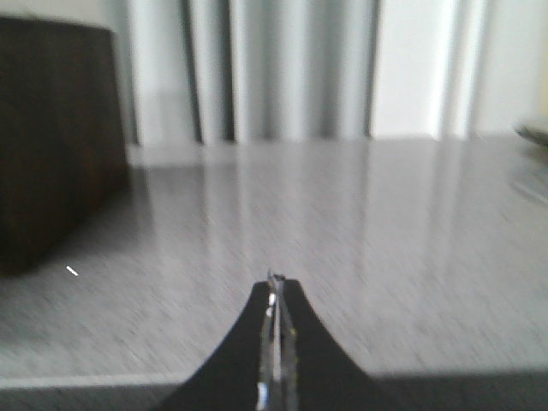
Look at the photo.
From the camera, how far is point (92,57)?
46.9 cm.
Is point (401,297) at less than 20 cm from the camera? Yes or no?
No.
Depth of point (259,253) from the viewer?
37.1 cm.
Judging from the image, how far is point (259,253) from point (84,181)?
21.3 cm.
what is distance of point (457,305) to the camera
29.1 cm.
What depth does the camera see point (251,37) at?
76.6 cm.
